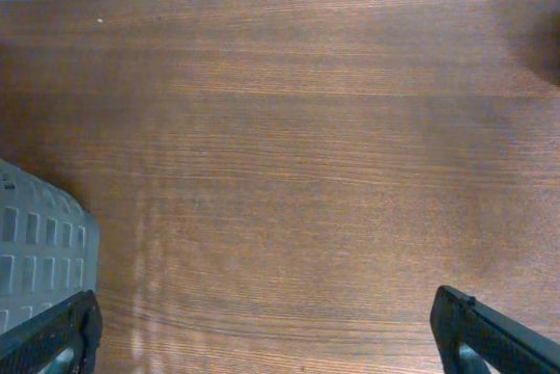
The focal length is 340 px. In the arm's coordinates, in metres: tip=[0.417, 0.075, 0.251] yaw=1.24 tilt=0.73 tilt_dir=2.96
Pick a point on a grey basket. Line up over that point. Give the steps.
Grey basket: pixel (17, 233)
Going straight down, the gripper lands at: (299, 287)
Error right in the image ~ -0.200 m
Error up in the image ~ 0.038 m
Image right, in the arm's axes = (cos(yaw), sin(yaw)) = (cos(1.24), sin(1.24)) = (0.325, 0.946)
Image up, in the arm's axes = (-sin(yaw), cos(yaw)) = (-0.946, 0.325)
Move = error right * image right + error up * image up = -0.200 * (0.325, 0.946) + 0.038 * (-0.946, 0.325) = (-0.101, -0.177) m
Goal = tip + move = (0.417, 0.075) + (-0.101, -0.177) = (0.316, -0.102) m
Length of the move = sqrt((-0.101)**2 + (-0.177)**2) = 0.204 m
Already lined up (within 0.02 m)? 0.204 >= 0.02, so no
